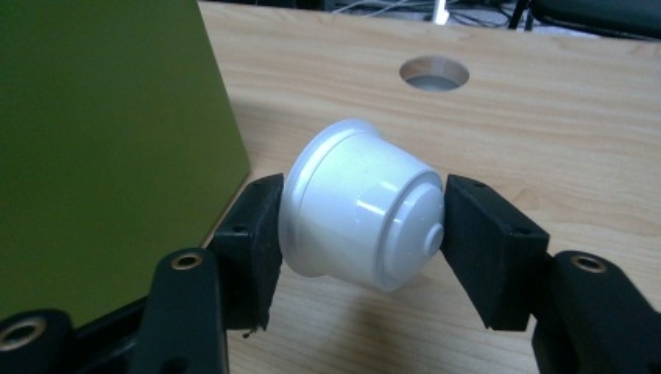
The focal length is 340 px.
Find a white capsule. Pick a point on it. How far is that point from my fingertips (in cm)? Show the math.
Where the fingertips would meet: at (356, 212), depth: about 11.2 cm
White capsule: at (362, 206), depth: about 8.2 cm
Forward = object depth - fingertip depth = 8.2 - 11.2 = -3.0 cm
Right of the fingertips: about -0.1 cm
Down from the fingertips: about -0.4 cm
Distance = sqrt(forward^2 + right^2 + down^2) = sqrt((-3.0)^2 + (-0.1)^2 + (-0.4)^2) = 3.0 cm
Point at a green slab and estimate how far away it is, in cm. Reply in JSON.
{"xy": [102, 148], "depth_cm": 10.1}
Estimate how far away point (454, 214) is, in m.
0.092
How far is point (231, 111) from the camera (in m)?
0.163
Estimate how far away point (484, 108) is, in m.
0.220
